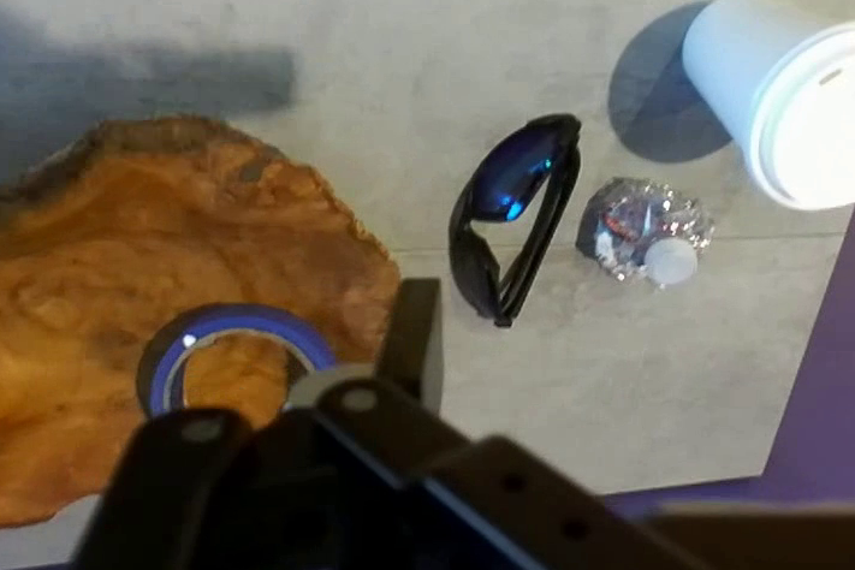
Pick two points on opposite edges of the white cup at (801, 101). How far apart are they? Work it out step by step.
Actual span: about 8.6 cm
Edge pixels: (783, 206), (817, 19)
Span in pixels = sqrt((817 - 783)^2 + (206 - 19)^2) = 190 px
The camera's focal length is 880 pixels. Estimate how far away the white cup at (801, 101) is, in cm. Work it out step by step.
Distance from the camera = focal length * actual span / span in pixels = 880 * 8.6 / 190 = 39.8 cm
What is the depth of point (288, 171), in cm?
41.2
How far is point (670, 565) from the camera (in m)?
0.076
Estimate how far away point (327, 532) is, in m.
0.116
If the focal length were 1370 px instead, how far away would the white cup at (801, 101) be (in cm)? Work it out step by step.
Distance from the camera = focal length * actual span / span in pixels = 1370 * 8.6 / 190 = 62.0 cm
